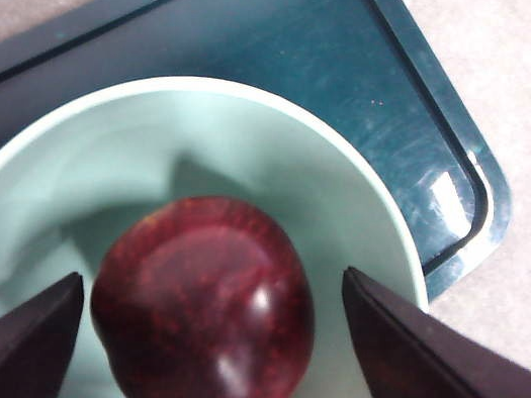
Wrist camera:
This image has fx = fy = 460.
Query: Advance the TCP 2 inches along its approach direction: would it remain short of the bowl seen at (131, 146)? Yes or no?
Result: No.
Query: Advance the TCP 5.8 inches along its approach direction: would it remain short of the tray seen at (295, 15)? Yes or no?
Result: No.
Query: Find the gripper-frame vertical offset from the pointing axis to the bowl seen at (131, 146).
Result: Go 2.9 centimeters up.
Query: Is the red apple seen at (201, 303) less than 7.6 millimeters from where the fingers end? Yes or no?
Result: No.
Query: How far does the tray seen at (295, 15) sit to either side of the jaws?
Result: Close to 3.2 centimeters right.
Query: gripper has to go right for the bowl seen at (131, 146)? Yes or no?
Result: No.
